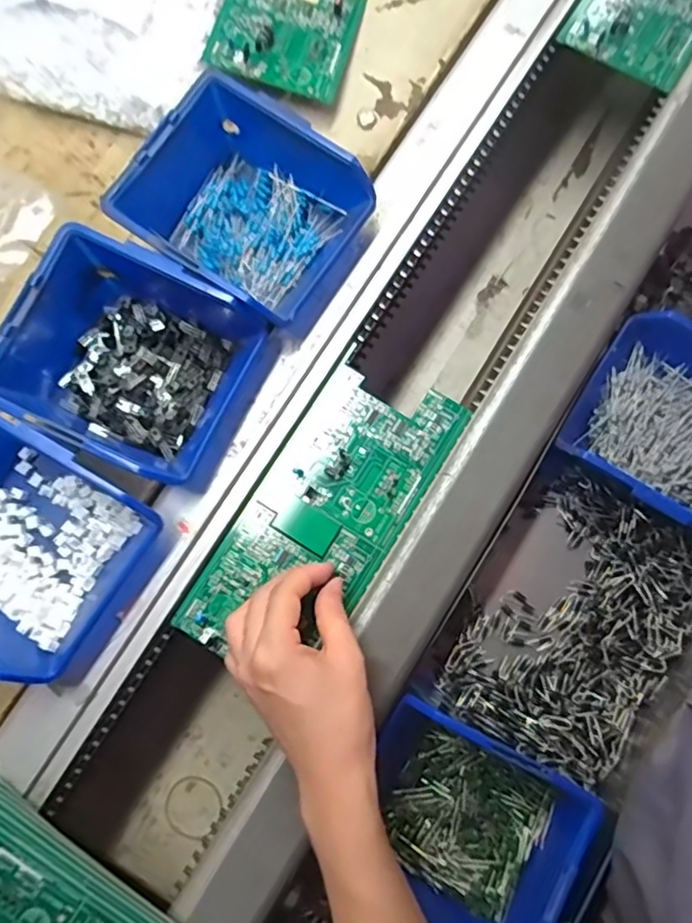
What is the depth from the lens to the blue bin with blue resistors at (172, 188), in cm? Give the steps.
Opposite edges: (152, 133), (341, 256)
True span parallel to the image plane: about 14.9 cm
Span in pixels = sqrt((341 - 152)^2 + (256 - 133)^2) = 225 px
Focal length: about 590 px
Depth = focal length * true span / span in pixels = 590 * 14.9 / 225 = 39.1 cm
